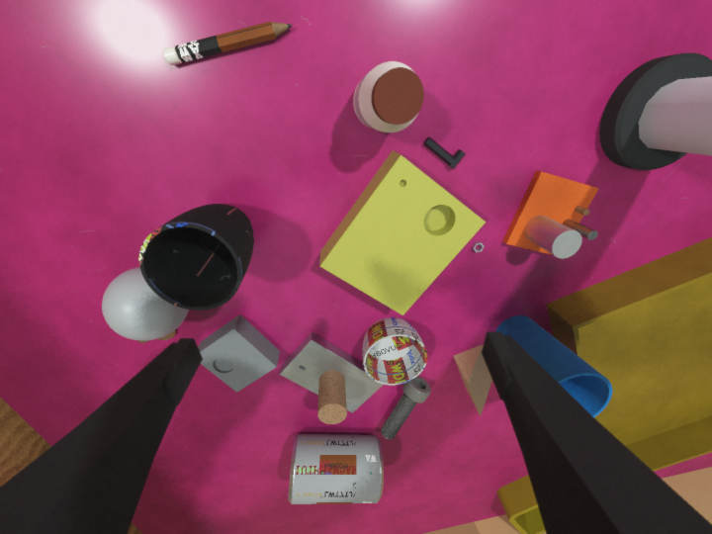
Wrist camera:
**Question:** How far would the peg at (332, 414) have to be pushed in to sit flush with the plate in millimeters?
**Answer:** 47 millimeters

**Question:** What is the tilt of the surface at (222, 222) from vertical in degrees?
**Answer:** 1°

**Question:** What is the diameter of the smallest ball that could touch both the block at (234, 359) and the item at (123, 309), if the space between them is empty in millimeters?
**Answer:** 37 millimeters

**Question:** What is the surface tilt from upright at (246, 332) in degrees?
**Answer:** 1°

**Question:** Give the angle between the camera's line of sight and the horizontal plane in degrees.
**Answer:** 64°

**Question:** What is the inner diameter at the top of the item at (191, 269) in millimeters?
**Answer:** 62 millimeters

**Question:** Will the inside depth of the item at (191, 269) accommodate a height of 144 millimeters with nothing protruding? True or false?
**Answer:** false

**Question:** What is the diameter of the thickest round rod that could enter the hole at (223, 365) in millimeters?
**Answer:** 21 millimeters

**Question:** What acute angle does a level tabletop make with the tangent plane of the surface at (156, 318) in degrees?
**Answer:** 36°

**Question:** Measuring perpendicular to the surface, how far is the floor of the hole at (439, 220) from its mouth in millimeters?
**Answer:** 14 millimeters

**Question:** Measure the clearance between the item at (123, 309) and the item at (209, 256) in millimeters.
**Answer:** 24 millimeters

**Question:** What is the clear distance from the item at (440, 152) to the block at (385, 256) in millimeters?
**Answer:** 19 millimeters

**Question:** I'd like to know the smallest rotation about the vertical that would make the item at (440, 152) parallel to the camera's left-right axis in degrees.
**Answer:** 35°

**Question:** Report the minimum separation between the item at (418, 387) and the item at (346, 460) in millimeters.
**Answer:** 9 millimeters

